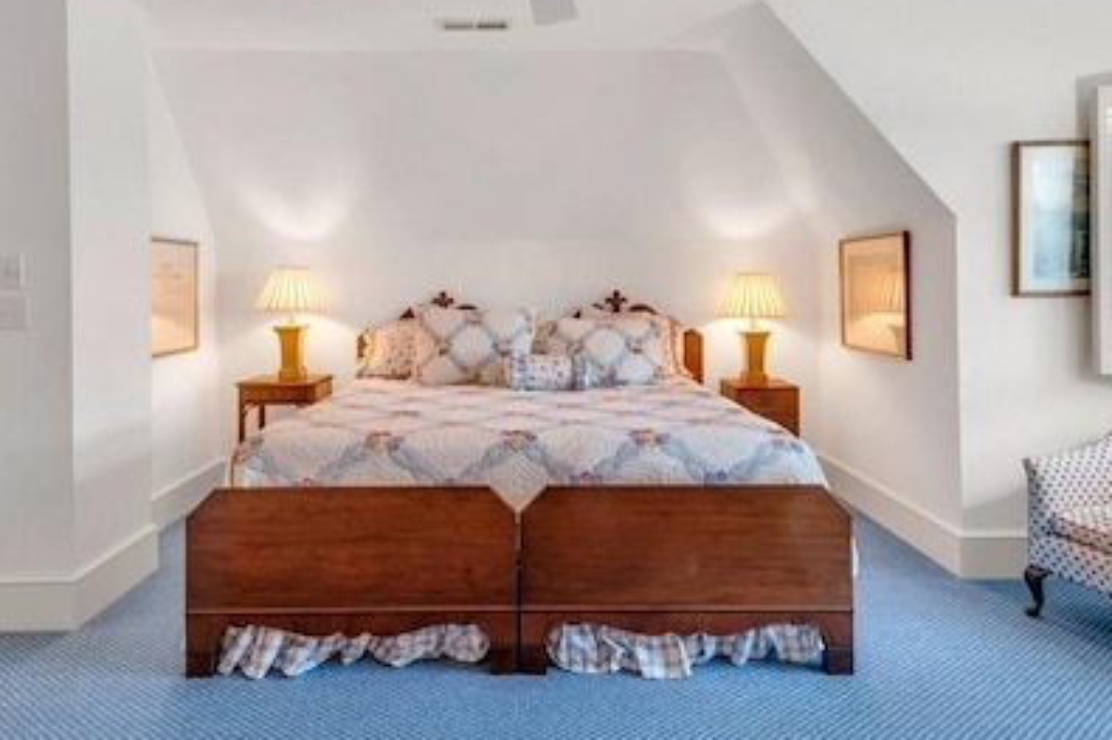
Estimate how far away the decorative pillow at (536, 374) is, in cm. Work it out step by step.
Opposite edges: (507, 371), (574, 372)
Real size ≈ 34.0 cm
Apparent size = sqrt((574 - 507)^2 + (372 - 371)^2) = 67 px
Focal length ≈ 810 px
Distance from the camera = focal length * real size / apparent size = 810 * 34.0 / 67 = 411.0 cm
